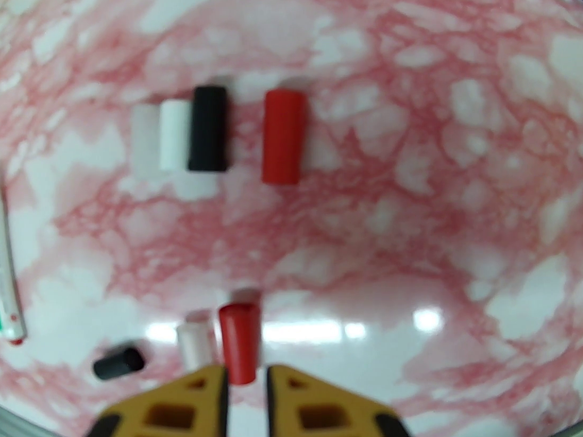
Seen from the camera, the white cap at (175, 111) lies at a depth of 0.149 metres.
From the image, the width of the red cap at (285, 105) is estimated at 0.016 metres.
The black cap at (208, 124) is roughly 0.015 metres across.
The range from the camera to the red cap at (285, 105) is 0.135 metres.
